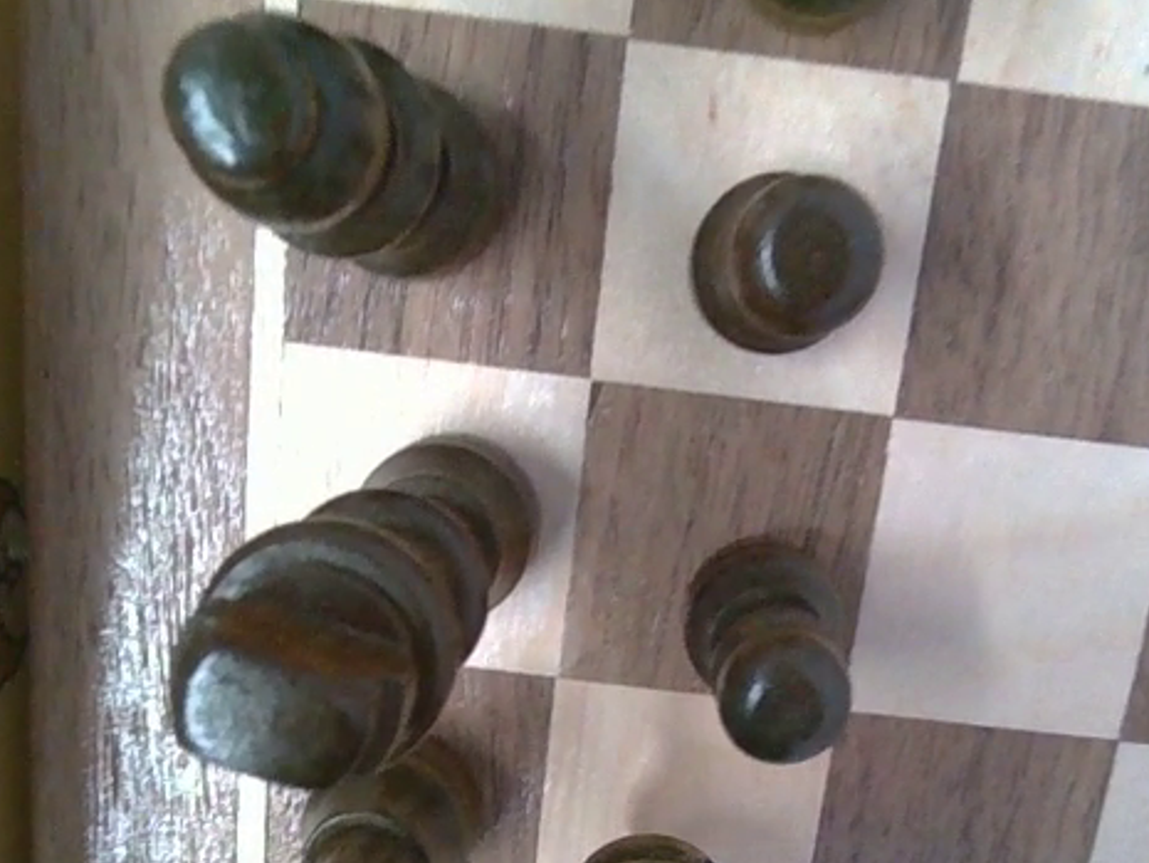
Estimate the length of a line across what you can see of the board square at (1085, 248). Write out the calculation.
Physical span ~ 3.0 cm
Opposite edges: (1053, 434), (1110, 105)
Span in pixels = sqrt((1110 - 1053)**2 + (434 - 105)**2) = 334 px
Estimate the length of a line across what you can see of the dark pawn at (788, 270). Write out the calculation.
Physical span ~ 1.2 cm
Opposite edges: (788, 174), (788, 352)
Span in pixels = 352 - 174 = 178 px
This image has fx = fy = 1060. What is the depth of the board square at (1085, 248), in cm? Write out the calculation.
Distance from the camera = focal length * physical span / span in pixels = 1060 * 3.0 / 334 = 9.5 cm
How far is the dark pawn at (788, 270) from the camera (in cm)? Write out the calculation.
Distance from the camera = focal length * physical span / span in pixels = 1060 * 1.2 / 178 = 7.1 cm
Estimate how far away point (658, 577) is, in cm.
10.8
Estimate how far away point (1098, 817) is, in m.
0.114
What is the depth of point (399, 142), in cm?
7.2
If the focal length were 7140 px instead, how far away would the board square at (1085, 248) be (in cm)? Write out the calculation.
Distance from the camera = focal length * physical span / span in pixels = 7140 * 3.0 / 334 = 64.1 cm
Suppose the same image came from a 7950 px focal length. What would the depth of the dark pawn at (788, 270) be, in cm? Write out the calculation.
Distance from the camera = focal length * physical span / span in pixels = 7950 * 1.2 / 178 = 53.6 cm
